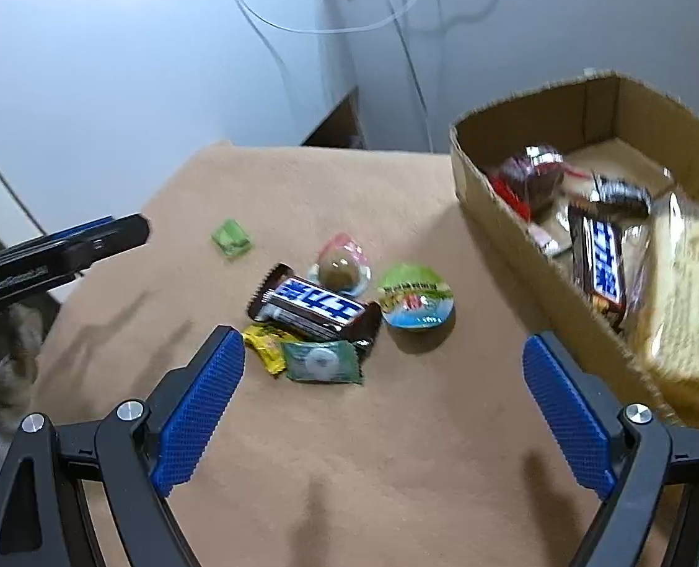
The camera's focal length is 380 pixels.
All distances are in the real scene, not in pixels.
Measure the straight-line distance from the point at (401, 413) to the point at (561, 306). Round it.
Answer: about 0.09 metres
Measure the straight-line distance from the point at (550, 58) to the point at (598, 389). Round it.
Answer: about 0.62 metres
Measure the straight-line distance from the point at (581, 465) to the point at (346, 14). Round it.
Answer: about 0.75 metres
